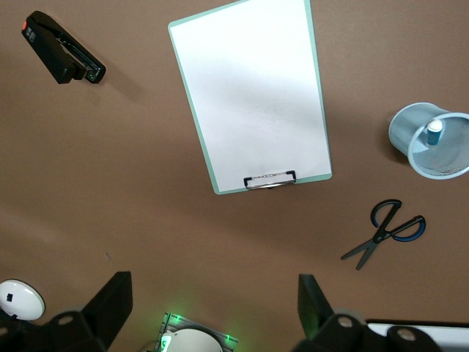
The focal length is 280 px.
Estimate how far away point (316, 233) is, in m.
0.555
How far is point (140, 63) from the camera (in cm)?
49.2
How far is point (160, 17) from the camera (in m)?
0.458
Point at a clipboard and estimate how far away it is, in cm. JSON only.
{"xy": [246, 55], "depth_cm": 45.5}
